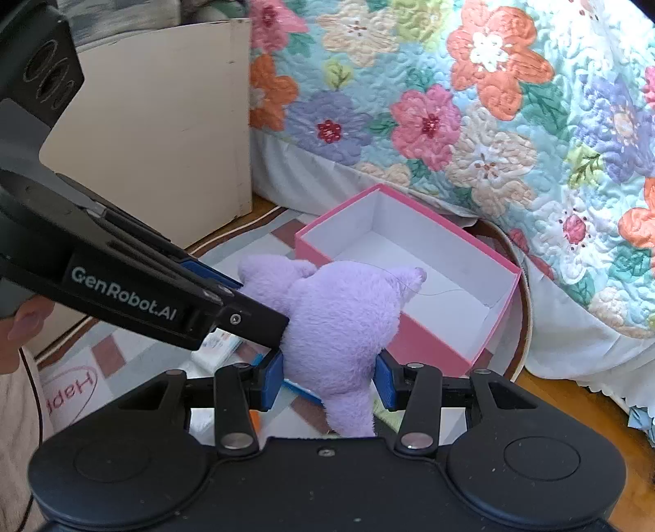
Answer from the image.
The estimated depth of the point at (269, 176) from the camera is 0.597 m.
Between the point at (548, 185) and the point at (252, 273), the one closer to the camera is the point at (252, 273).
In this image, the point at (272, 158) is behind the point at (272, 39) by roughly 0.164 m.
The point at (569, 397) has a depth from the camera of 0.385 m.
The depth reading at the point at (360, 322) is 0.132 m.
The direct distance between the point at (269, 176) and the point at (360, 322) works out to 0.539 m.
